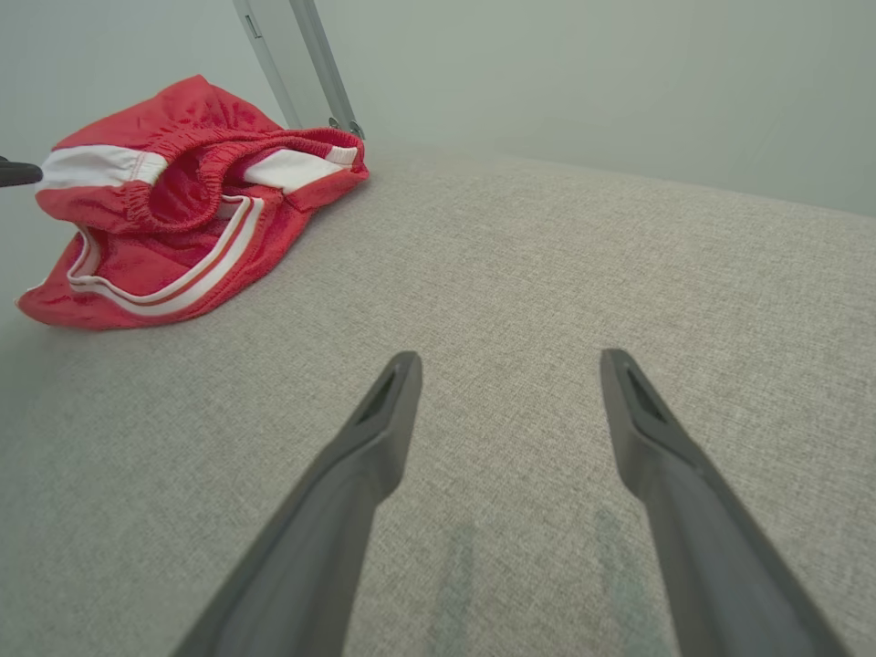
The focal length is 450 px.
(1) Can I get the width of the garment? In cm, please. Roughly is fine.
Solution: 23
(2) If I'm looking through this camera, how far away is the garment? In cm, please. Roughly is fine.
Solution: 29
